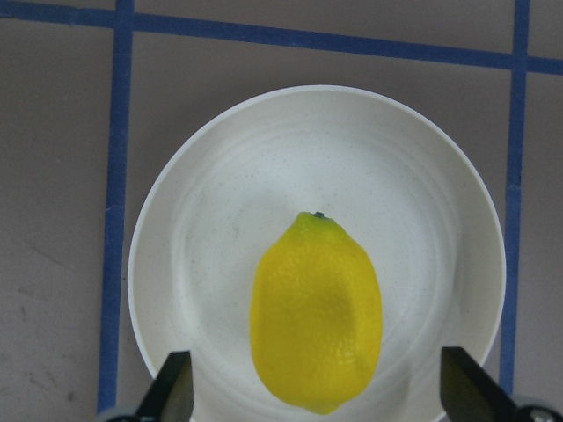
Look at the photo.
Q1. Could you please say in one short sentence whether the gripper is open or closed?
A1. The gripper is open, with its two fingers spread apart.

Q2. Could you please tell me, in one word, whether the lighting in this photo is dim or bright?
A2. Dim

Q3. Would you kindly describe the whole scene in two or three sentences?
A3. A yellow, lemon-like fruit rests on a round white plate, seen from above. The plate sits on a grey-brown surface crossed by dark blue lines. Two dark gripper fingers reach in from the bottom edge of the photo.

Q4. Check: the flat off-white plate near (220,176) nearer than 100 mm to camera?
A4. No

